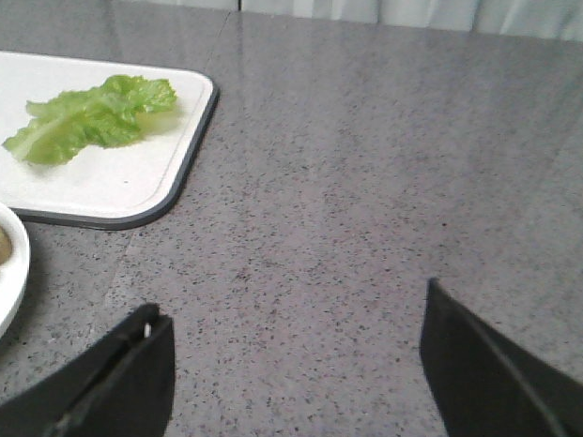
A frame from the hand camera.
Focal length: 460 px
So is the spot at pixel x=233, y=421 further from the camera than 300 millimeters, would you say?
no
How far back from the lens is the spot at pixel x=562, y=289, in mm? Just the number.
332
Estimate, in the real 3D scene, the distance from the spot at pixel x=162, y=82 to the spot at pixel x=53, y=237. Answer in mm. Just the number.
182
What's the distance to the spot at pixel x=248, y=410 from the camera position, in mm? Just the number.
255
